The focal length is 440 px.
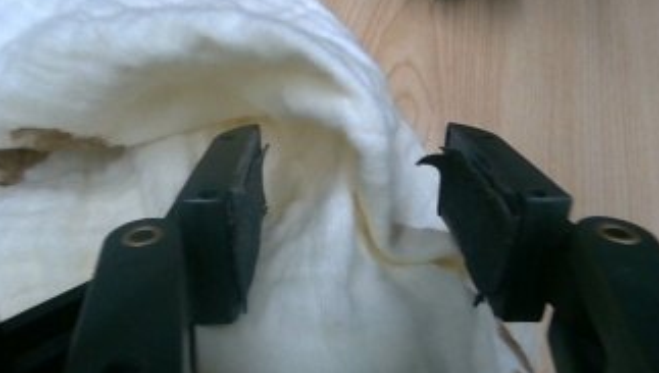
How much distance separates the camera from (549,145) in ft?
0.508

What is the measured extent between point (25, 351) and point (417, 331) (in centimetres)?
7.5

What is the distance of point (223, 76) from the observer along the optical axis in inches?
4.20

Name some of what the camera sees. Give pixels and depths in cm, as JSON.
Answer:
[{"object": "cloth", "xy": [143, 54], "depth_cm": 9.9}]

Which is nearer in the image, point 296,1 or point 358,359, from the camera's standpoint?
point 358,359

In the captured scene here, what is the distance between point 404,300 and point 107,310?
0.066m

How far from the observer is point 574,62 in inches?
6.78

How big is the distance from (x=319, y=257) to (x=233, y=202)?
33 mm

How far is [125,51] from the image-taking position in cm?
9.8

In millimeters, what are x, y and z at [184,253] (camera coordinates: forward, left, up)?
(77, 25, -12)

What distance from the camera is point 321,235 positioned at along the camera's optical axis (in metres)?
0.104

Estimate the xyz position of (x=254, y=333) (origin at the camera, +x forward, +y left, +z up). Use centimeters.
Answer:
(9.7, 1.6, -3.2)

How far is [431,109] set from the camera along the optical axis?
0.497 feet

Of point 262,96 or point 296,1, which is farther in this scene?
point 296,1

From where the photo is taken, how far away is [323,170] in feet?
0.364

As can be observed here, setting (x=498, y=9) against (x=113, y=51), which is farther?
(x=498, y=9)

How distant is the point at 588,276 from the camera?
6.7cm
